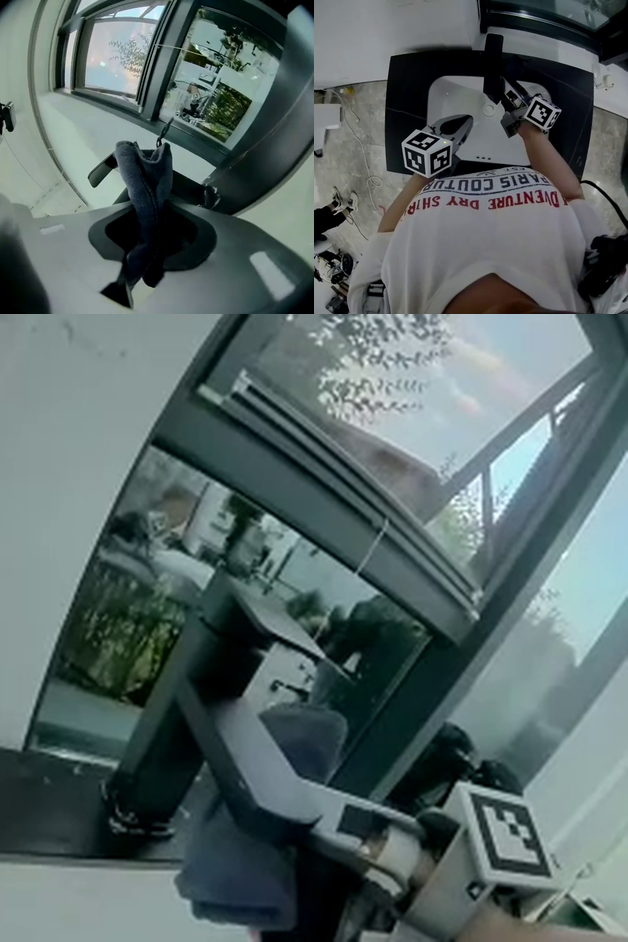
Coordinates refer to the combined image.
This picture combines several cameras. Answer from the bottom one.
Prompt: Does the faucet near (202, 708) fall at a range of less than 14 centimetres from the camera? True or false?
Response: false

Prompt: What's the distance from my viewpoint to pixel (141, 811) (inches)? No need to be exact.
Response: approx. 10 inches

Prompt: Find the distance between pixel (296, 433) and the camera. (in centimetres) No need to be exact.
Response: approx. 60 centimetres

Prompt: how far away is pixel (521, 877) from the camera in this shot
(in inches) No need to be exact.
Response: approx. 7 inches

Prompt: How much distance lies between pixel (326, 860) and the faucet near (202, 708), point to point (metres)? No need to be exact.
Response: approx. 0.11 metres

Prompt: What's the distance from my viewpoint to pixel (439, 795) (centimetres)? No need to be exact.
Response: approx. 133 centimetres

